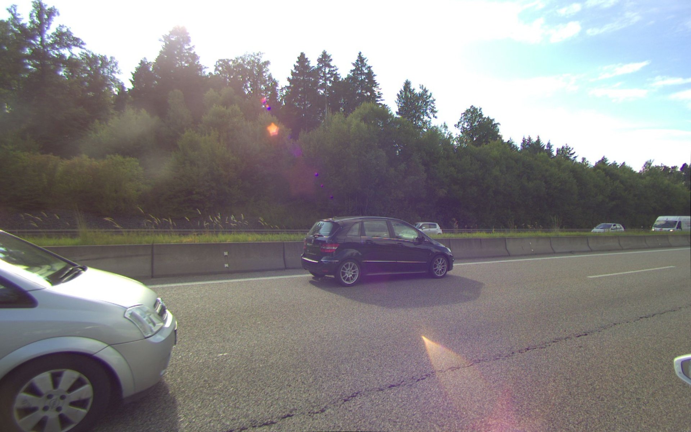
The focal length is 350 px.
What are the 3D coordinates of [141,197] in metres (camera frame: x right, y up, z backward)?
(-17.87, 1.79, -30.61)

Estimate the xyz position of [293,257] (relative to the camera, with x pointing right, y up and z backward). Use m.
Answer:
(-1.15, -0.79, -7.46)

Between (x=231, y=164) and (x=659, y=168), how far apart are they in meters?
90.0

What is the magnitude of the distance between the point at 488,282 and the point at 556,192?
54378 mm

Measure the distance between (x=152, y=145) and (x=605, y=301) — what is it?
50.2m

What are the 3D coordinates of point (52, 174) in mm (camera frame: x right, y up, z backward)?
(-23331, 3333, -27993)

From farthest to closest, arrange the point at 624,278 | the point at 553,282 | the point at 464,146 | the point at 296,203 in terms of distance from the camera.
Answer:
the point at 464,146 → the point at 296,203 → the point at 624,278 → the point at 553,282

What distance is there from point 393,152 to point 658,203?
71.3 m

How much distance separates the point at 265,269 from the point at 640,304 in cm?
710

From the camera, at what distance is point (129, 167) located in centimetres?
3149

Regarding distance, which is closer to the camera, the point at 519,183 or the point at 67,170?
the point at 67,170

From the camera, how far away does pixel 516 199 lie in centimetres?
5039

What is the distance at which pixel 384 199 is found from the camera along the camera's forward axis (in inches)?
1517

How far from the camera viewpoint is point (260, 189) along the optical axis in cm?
3599

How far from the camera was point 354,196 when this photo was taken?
126 feet

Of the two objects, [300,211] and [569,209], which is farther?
[569,209]

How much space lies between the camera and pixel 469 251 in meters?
14.7

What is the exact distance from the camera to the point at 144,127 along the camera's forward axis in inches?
1802

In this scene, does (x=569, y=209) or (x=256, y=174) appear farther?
(x=569, y=209)

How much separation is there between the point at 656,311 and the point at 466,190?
38678 millimetres

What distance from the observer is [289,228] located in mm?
7413

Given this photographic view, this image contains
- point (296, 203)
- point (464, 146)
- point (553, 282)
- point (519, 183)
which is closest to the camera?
point (553, 282)

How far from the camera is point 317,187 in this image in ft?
119
